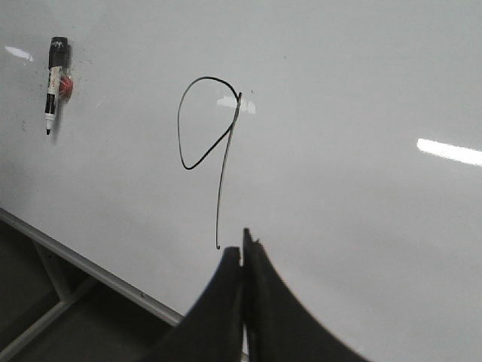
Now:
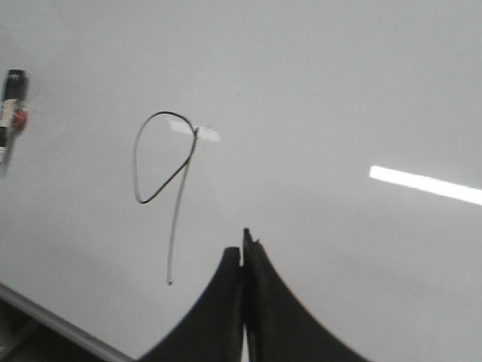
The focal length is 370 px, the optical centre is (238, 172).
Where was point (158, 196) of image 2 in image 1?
[203, 162]
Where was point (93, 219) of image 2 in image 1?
[140, 185]
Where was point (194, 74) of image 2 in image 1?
[237, 34]
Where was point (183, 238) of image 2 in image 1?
[229, 204]
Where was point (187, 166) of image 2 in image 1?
[230, 132]
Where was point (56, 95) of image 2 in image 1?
[98, 62]
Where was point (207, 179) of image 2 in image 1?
[252, 144]
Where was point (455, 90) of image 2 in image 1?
out of view
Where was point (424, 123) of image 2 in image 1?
out of view
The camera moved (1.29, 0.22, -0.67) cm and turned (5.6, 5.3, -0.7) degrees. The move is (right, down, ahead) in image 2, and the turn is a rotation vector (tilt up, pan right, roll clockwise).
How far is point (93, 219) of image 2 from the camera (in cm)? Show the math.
Match in image 1: (140, 185)
Lens distortion: small
Corrected for the turn = (140, 185) rotated by (-5.6, -5.3, 0.7) degrees = (101, 221)
Parallax in x = 101 - 93 = 8 px, too small to triangulate
Depth by eye ≈ 48.8 cm
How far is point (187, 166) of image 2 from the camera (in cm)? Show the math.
Match in image 1: (230, 132)
Lens distortion: small
Corrected for the turn = (230, 132) rotated by (-5.6, -5.3, 0.7) degrees = (196, 168)
Parallax in x = 196 - 187 = 9 px, too small to triangulate
Depth by eye ≈ 43.7 cm
